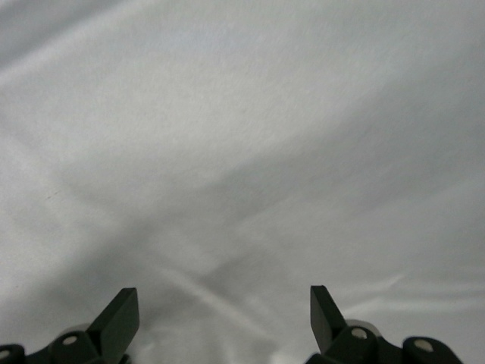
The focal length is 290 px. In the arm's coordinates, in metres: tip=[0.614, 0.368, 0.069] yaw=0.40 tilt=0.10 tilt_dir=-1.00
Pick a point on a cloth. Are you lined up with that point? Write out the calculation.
Cloth: at (217, 157)
Spot straight below the gripper: (228, 238)
Offset right in the picture ≈ -0.006 m
Offset up in the picture ≈ 0.065 m
Picture right, in the arm's axes = (cos(yaw), sin(yaw)) = (cos(0.40), sin(0.40)) = (0.921, 0.389)
Picture up, in the arm's axes = (-sin(yaw), cos(yaw)) = (-0.389, 0.921)
Move = offset right · picture right + offset up · picture up = -0.006 · (0.921, 0.389) + 0.065 · (-0.389, 0.921) = (-0.031, 0.058) m
Target = tip + move = (0.614, 0.368) + (-0.031, 0.058) = (0.583, 0.426) m
Distance to move = √((-0.031)² + 0.058²) = 0.066 m
Lined up (within 0.02 m)? 0.066 ≥ 0.02, so no
